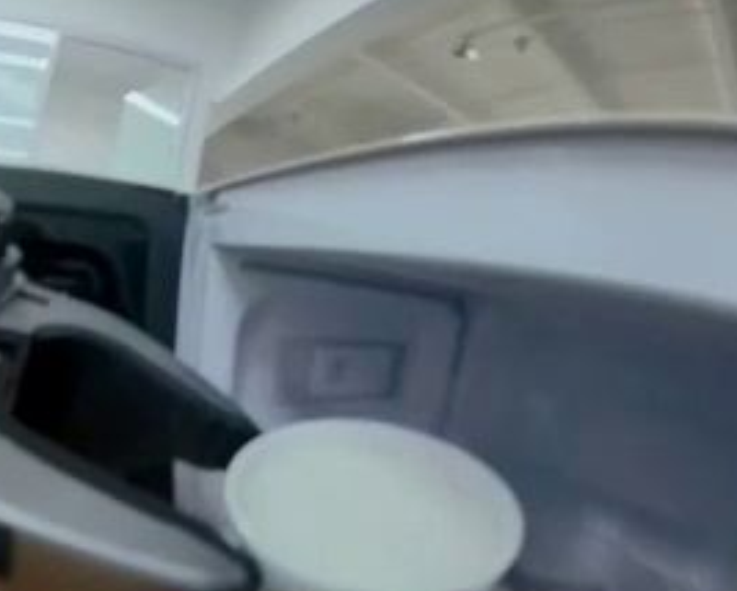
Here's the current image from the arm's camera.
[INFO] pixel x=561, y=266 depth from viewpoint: 8.6cm.
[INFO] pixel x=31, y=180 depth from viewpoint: 17.5cm.
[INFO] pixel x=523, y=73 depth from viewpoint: 363.2cm.
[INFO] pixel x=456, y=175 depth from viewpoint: 11.0cm.
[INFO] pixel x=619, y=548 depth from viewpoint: 25.7cm.
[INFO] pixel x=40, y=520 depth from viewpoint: 5.9cm.
